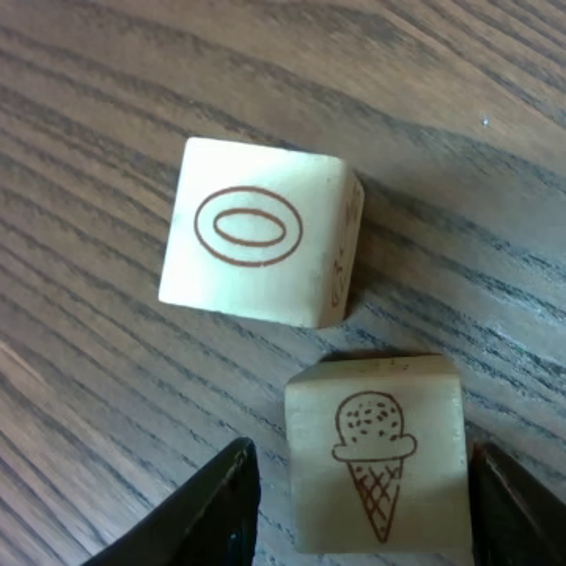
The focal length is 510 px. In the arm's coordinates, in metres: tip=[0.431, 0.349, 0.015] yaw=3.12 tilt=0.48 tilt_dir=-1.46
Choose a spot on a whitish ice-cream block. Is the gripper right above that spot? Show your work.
Whitish ice-cream block: pixel (373, 409)
Spot straight below the gripper: (359, 467)
Error right in the picture ≈ 0.004 m
Error up in the picture ≈ 0.013 m
Picture right, in the arm's axes = (cos(yaw), sin(yaw)) = (cos(3.12), sin(3.12)) = (-1.000, 0.022)
Picture up, in the arm's axes = (-sin(yaw), cos(yaw)) = (-0.022, -1.000)
Move = error right × picture right + error up × picture up = 0.004 × (-1.000, 0.022) + 0.013 × (-0.022, -1.000) = (-0.004, -0.013) m
New position = tip + move = (0.431, 0.349) + (-0.004, -0.013) = (0.427, 0.336) m
Length of the move = √((-0.004)² + (-0.013)²) = 0.014 m
Lined up (within 0.02 m)? 0.014 < 0.02, so yes
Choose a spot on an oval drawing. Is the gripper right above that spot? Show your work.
Oval drawing: pixel (247, 250)
Spot straight below the gripper: (359, 467)
Error right in the picture ≈ -0.019 m
Error up in the picture ≈ 0.040 m
Picture right, in the arm's axes = (cos(yaw), sin(yaw)) = (cos(3.12), sin(3.12)) = (-1.000, 0.022)
Picture up, in the arm's axes = (-sin(yaw), cos(yaw)) = (-0.022, -1.000)
Move = error right × picture right + error up × picture up = -0.019 × (-1.000, 0.022) + 0.040 × (-0.022, -1.000) = (0.018, -0.040) m
New position = tip + move = (0.431, 0.349) + (0.018, -0.040) = (0.449, 0.309) m
Length of the move = √(0.018² + (-0.040)²) = 0.044 m
Lined up (within 0.02 m)? 0.044 ≥ 0.02, so no
